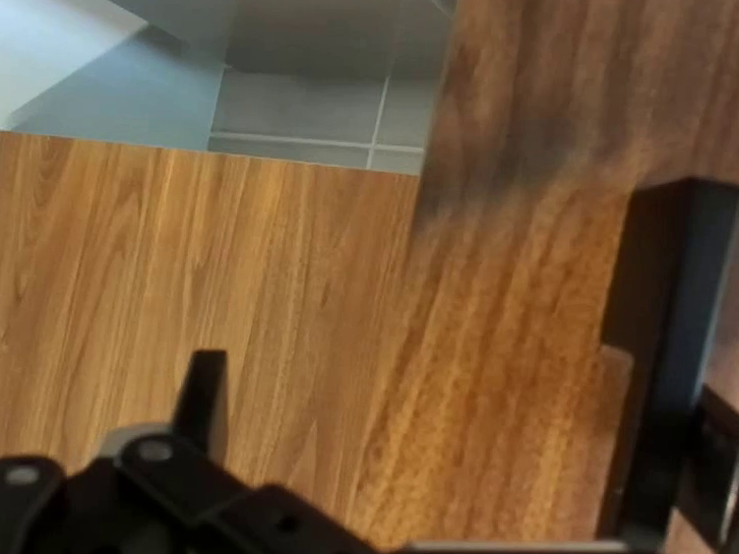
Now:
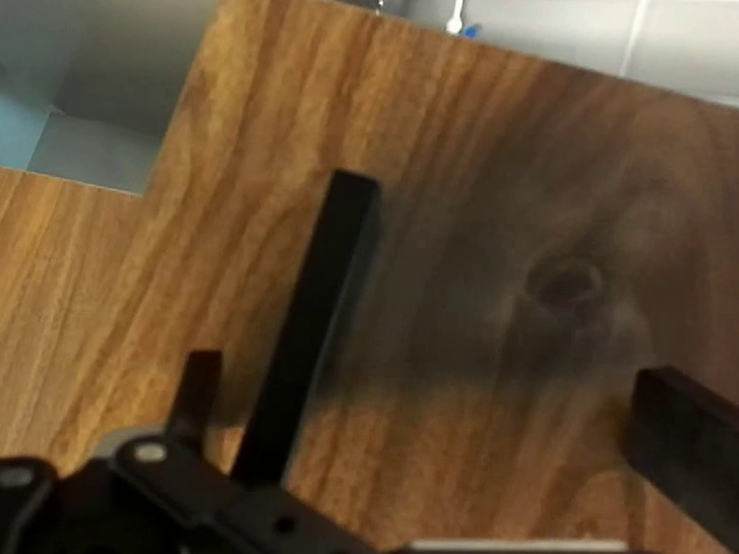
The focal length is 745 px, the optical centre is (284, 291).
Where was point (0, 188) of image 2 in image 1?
[234, 172]
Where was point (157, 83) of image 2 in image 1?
[327, 39]
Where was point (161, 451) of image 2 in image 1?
on the gripper
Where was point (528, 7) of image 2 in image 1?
out of view
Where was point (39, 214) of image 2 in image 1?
[270, 191]
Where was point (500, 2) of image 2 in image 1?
out of view
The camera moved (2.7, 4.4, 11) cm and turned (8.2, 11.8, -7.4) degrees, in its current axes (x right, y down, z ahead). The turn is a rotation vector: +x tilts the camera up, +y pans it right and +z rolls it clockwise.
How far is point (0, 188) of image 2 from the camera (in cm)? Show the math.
In image 1: (234, 172)
Lens distortion: small
With the camera's turn undone = (234, 172) rotated by (-8.2, -11.8, 7.4) degrees = (87, 262)
Disparity in x = 87 - 0 = 87 px
Pixels from centre = 87 - 284 = -197 px
Depth = (focal length * move right - pixels from centre * move ahead) / disparity = (745 * 2.7 - (-197) * 11) / 87 = (2011.5 - (-2167)) / 87 = 4178.5 / 87 = 48.0 cm
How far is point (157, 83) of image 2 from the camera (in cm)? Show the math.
In image 1: (327, 39)
Lens distortion: small
With the camera's turn undone = (327, 39) rotated by (-8.2, -11.8, 7.4) degrees = (199, 150)
Disparity in y = 150 - 83 = 67 px
Pixels from centre = 150 - 291 = -141 px
Depth = (focal length * move down - pixels from centre * move ahead) / disparity = (745 * 4.4 - (-141) * 11) / 67 = (3278 - (-1551)) / 67 = 4829 / 67 = 72.1 cm
